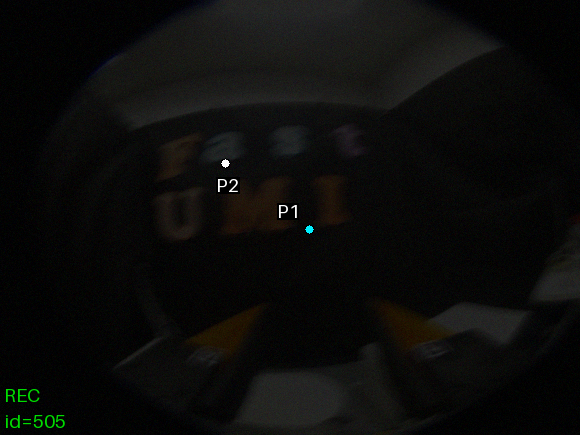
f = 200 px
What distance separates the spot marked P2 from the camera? 43.8 inches
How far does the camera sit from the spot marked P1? 42.4 inches
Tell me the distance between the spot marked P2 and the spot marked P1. 26.4 inches
